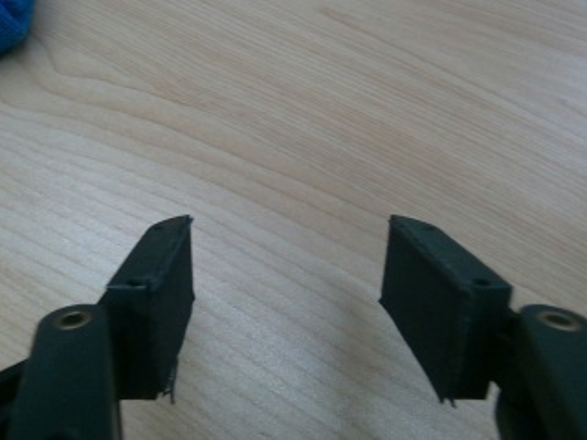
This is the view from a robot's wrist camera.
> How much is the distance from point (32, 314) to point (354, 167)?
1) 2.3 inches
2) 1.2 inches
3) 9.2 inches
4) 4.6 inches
4
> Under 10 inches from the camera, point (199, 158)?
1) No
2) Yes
2
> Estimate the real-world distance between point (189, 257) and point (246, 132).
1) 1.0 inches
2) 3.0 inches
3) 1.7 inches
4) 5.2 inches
2
